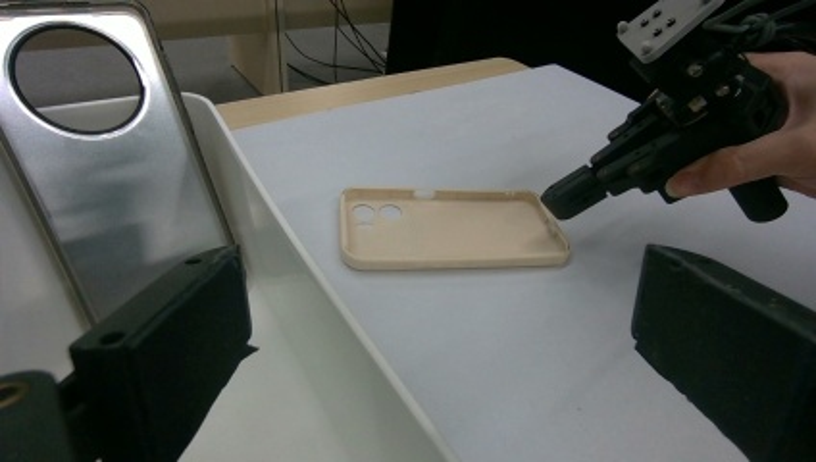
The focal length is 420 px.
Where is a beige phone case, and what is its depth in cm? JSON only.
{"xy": [408, 228], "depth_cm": 31.8}
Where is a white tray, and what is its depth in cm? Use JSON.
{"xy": [316, 403], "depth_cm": 20.7}
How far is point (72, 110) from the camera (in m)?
0.20
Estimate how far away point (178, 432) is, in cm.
6.9
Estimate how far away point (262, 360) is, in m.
0.22
